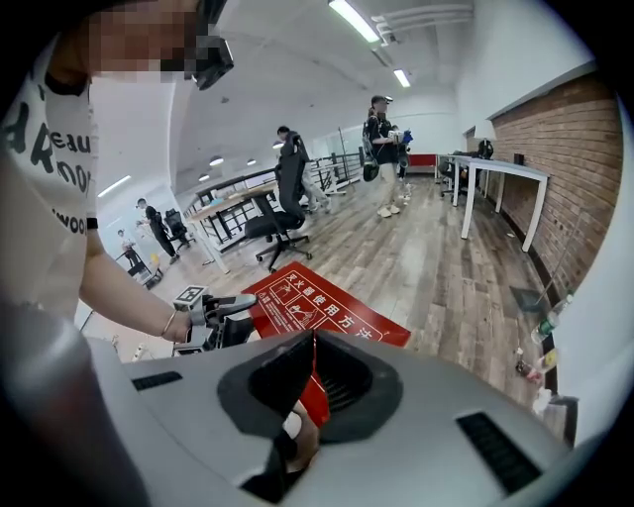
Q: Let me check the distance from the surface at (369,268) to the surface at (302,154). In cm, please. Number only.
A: 116.7
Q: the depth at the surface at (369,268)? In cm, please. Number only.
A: 117.0
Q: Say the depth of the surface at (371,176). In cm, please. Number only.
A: 197.4
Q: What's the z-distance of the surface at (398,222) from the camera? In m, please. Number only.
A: 1.727
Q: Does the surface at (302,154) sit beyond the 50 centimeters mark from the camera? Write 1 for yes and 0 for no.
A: 1
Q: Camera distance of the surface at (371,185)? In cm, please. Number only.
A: 392.7
